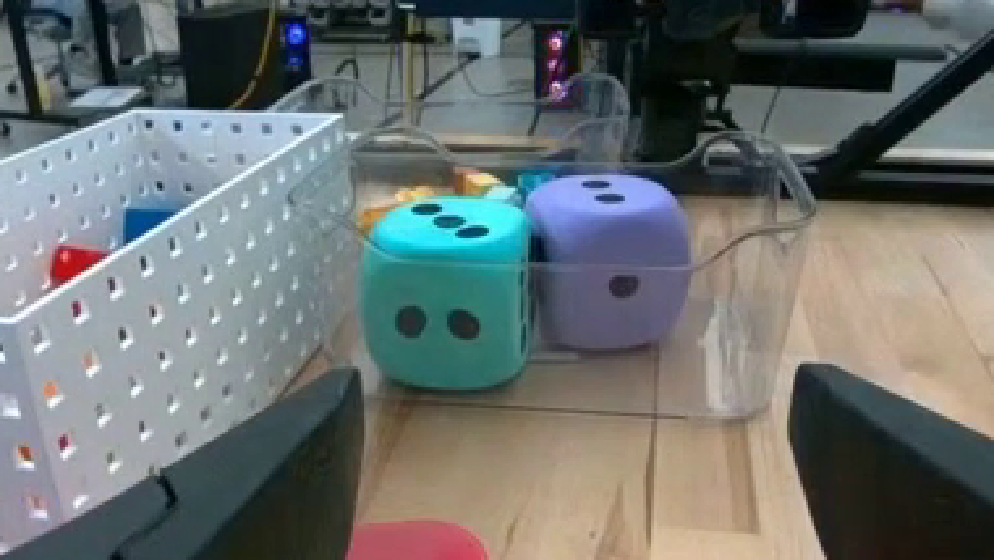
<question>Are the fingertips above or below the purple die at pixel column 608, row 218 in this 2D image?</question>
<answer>Below</answer>
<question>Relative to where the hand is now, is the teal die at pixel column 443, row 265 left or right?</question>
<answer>Left</answer>
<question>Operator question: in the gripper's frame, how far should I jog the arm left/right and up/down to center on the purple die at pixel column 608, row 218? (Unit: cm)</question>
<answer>Right 4.3 cm and down 8.2 cm</answer>
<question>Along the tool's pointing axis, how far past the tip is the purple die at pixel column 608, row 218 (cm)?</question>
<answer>33.5 cm</answer>
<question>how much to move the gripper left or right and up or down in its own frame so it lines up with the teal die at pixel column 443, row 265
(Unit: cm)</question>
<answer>Left 4.2 cm and down 9.1 cm</answer>
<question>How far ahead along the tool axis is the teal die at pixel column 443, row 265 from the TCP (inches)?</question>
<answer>11.3 in</answer>
